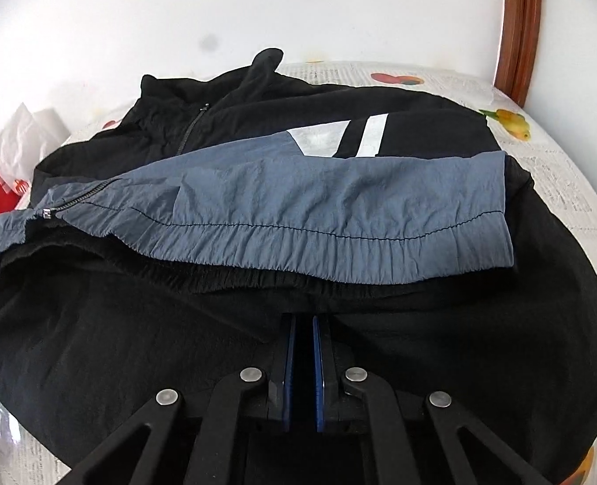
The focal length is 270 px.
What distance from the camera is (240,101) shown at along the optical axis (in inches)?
10.38

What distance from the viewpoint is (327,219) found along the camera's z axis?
11.9 cm

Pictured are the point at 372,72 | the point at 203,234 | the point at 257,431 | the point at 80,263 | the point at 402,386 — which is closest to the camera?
the point at 257,431

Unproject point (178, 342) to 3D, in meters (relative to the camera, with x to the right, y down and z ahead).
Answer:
(-0.062, 0.050, 0.121)

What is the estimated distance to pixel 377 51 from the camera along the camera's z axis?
0.381 m

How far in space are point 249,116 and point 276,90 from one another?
0.169 feet

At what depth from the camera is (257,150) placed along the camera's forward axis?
200mm

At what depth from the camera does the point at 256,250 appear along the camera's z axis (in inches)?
4.68

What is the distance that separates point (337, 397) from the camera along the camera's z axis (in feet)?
0.227

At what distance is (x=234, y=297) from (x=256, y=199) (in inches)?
1.94

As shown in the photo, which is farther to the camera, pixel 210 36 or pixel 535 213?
pixel 210 36

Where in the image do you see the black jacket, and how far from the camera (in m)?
[124,349], 0.118 m

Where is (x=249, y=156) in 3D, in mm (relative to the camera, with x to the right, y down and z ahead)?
(-37, -66, 197)

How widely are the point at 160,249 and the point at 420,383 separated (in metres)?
0.141

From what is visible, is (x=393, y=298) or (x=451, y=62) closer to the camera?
(x=393, y=298)

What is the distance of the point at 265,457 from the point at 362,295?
8.5cm

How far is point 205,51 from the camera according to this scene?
1.251 ft

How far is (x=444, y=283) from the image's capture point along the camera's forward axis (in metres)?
0.116
